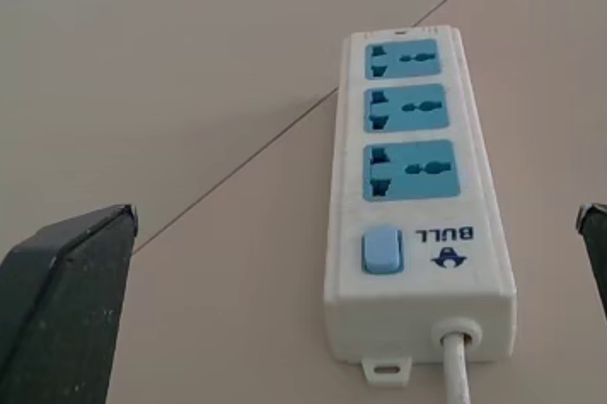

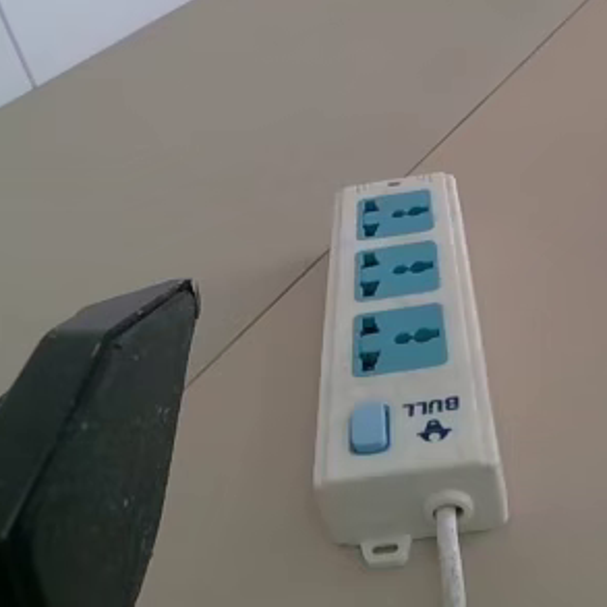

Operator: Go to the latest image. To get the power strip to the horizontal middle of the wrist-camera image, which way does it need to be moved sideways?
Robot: left
